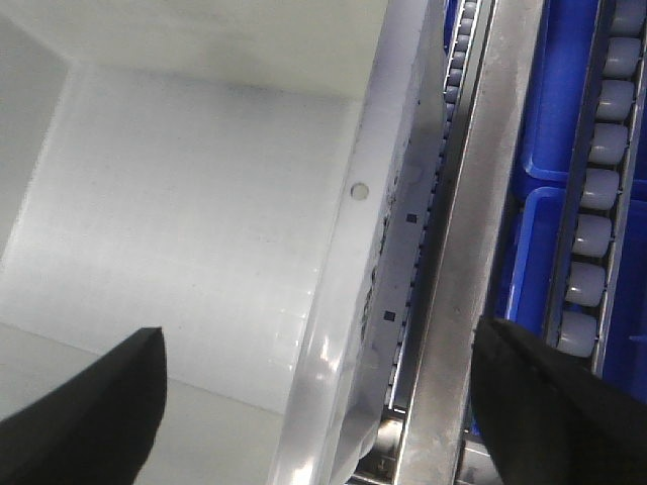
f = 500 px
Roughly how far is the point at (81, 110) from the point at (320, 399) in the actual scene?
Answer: I'd say 42.5 cm.
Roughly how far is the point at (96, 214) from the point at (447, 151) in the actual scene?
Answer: I'd say 30.9 cm.
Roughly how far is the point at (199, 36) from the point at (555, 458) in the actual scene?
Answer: I'd say 37.8 cm.
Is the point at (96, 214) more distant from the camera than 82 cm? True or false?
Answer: false
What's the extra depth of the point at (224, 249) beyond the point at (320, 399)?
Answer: 25.2 cm, approximately.
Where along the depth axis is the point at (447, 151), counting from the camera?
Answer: Roughly 40.2 cm.
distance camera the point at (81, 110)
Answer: Maybe 47.8 cm.
